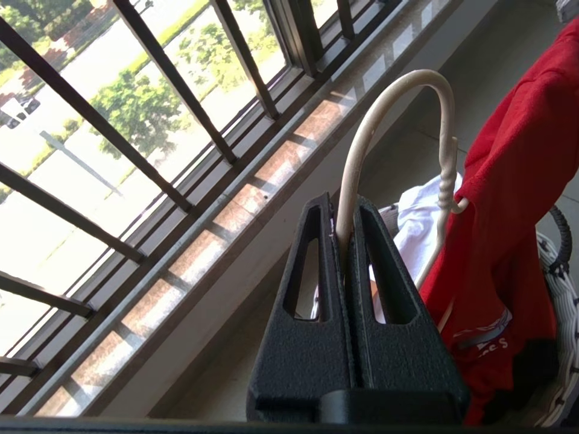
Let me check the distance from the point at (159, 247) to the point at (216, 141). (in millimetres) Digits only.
231
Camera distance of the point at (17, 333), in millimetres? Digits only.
682
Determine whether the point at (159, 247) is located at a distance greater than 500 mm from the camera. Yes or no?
yes
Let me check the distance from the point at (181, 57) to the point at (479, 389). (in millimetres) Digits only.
667
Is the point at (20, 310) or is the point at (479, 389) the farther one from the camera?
point at (20, 310)
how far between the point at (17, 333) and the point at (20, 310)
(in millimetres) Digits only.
47
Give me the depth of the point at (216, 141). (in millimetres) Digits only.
740
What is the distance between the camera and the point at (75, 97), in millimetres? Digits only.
555
